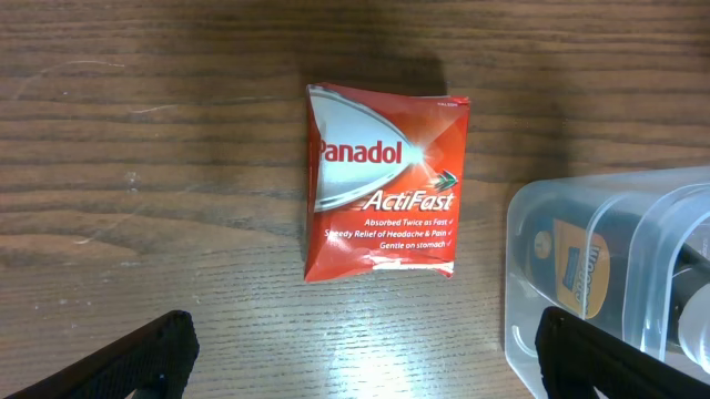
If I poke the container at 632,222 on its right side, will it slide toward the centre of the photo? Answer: Yes
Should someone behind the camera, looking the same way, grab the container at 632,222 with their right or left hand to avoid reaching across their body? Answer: Right
